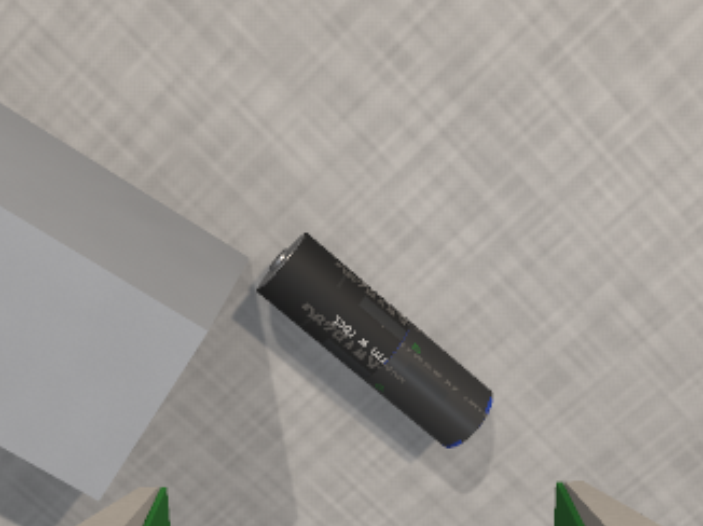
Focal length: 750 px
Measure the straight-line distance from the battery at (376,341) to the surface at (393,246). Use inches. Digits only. 1.2
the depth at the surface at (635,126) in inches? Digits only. 8.0
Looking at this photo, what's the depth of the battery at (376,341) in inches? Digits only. 7.8
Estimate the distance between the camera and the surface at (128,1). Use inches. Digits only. 7.7
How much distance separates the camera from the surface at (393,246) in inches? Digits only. 8.4
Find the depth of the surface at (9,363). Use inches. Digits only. 6.2
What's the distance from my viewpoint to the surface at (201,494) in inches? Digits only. 9.2
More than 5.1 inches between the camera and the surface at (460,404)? Yes
